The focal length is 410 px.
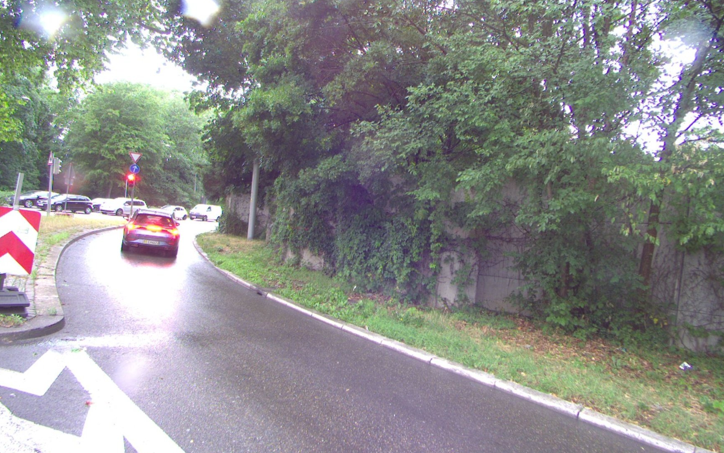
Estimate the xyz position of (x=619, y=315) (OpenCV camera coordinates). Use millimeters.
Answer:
(4776, 1591, 7526)

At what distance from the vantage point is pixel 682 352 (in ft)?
22.7

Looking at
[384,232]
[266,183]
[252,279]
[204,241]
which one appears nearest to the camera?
[384,232]

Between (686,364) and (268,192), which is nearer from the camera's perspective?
(686,364)

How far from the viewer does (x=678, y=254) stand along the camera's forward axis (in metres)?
7.40

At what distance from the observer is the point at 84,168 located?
178 feet

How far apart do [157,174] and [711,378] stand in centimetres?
6993

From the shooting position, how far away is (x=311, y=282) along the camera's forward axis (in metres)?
10.9

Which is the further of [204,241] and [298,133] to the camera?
[204,241]

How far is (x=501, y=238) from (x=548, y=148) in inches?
208

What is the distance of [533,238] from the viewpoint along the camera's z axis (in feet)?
27.3

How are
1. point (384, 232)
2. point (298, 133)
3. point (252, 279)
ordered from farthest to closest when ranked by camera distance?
1. point (252, 279)
2. point (384, 232)
3. point (298, 133)

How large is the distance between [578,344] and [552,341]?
0.45m

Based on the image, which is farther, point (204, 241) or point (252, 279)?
point (204, 241)

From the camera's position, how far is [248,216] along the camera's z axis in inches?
989

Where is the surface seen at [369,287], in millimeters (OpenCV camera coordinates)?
(196, 1431, 9896)

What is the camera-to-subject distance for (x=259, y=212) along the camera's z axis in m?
24.9

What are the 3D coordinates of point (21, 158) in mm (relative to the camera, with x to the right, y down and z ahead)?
(-47130, -8950, 57357)

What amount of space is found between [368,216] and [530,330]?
4346mm

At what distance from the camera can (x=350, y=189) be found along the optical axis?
435 inches

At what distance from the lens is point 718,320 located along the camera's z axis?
23.4 ft

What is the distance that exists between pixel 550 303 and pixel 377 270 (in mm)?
3882

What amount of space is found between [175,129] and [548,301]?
6502cm
